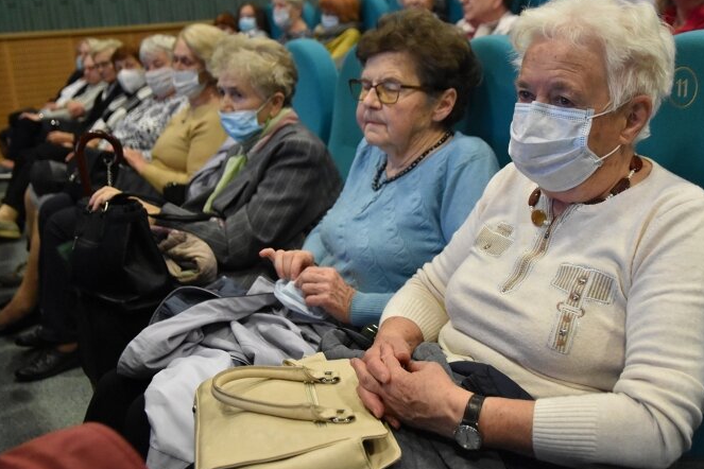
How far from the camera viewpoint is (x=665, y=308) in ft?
3.41

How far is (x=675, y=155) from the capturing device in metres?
1.30

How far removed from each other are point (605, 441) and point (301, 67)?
7.27ft

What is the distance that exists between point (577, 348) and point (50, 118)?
4314 millimetres

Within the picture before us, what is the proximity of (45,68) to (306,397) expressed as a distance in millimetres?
6766

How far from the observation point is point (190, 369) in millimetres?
1480

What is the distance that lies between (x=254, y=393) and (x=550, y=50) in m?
0.78

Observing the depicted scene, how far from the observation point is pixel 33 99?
699cm

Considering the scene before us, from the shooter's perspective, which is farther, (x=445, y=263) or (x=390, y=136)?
(x=390, y=136)

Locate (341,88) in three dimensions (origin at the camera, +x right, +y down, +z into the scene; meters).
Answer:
(-0.04, -0.53, 2.60)

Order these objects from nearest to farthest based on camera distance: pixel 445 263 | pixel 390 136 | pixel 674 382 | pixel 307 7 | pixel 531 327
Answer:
pixel 674 382 < pixel 531 327 < pixel 445 263 < pixel 390 136 < pixel 307 7

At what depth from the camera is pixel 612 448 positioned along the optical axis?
1.03 metres

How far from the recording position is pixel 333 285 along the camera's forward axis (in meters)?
1.73

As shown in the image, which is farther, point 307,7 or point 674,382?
point 307,7

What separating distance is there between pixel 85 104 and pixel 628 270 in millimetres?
4570

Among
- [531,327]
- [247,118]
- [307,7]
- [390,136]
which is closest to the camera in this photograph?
[531,327]

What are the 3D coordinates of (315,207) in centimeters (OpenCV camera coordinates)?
(-11, -8, 224)

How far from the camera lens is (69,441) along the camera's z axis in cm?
78

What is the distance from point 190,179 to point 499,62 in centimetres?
140

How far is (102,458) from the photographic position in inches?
30.5

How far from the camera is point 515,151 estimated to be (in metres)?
1.30

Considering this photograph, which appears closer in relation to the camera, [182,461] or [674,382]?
[674,382]

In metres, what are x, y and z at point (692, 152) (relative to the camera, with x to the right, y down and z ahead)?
(0.61, -0.15, 1.26)
